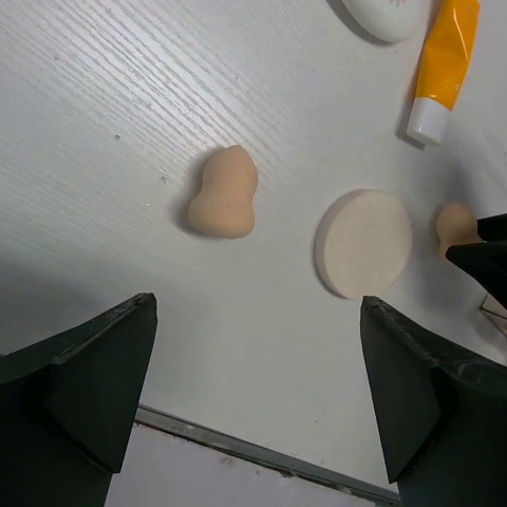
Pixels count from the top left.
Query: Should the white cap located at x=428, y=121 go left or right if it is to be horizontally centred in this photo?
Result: Left
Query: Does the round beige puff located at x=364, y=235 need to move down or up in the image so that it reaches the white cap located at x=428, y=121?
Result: Up
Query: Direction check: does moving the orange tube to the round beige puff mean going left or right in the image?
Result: Left
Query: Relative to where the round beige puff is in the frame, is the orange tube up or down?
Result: Up
